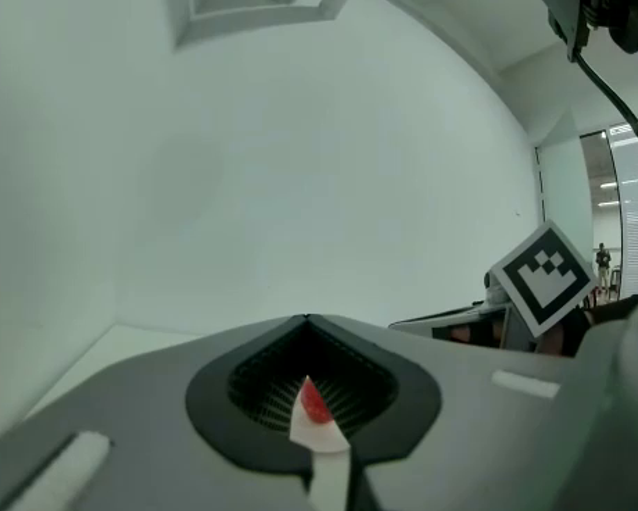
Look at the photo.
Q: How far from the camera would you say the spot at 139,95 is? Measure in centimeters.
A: 35.2
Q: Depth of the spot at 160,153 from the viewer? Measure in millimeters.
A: 410
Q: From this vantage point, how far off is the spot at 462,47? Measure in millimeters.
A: 1128
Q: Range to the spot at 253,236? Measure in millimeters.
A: 534
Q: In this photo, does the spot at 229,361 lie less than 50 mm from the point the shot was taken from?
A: no
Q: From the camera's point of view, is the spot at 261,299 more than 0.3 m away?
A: yes
